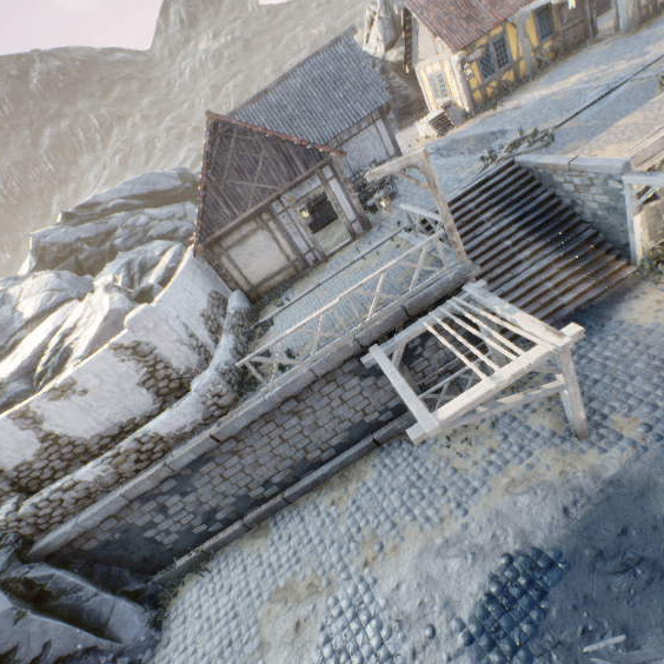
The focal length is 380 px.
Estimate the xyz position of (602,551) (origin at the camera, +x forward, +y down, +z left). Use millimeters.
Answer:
(6493, 3954, -4865)

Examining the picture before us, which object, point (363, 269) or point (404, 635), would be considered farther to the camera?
point (363, 269)

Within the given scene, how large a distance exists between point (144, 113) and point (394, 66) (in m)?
75.3

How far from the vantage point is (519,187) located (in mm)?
12592

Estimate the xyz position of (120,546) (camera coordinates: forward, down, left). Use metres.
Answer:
(10.72, 6.15, 6.01)

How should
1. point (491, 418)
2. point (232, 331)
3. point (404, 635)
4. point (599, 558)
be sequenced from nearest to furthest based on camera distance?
point (599, 558), point (404, 635), point (491, 418), point (232, 331)

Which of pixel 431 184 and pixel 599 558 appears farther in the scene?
pixel 431 184

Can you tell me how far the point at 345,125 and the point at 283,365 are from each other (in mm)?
12633

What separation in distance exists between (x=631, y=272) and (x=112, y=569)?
680 inches

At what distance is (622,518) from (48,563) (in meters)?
13.8

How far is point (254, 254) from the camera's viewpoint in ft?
46.8

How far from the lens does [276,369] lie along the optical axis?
9.57 metres

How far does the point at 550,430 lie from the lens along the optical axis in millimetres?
8632

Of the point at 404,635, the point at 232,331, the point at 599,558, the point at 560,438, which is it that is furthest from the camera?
the point at 232,331

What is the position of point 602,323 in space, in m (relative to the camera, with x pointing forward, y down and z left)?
(10.10, -0.23, -7.41)

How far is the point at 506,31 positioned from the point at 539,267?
14.3 meters

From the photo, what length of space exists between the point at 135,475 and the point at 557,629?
10059mm

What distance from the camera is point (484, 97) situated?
63.1 ft

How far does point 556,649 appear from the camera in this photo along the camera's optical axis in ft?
19.3

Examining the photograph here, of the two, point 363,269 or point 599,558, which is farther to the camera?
point 363,269

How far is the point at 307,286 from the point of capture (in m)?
13.9

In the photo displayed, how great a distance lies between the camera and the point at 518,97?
17903 millimetres

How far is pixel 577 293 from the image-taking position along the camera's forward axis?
429 inches
